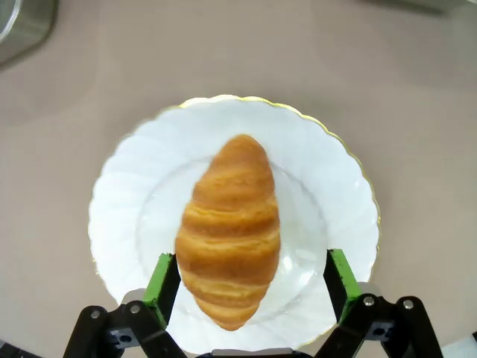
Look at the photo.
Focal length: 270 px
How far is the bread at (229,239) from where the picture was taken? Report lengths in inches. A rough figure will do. 6 inches
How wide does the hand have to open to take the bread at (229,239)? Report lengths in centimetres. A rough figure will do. 6 centimetres
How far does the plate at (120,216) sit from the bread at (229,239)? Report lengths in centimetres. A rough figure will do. 9 centimetres
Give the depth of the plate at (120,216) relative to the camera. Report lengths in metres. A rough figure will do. 0.19 metres
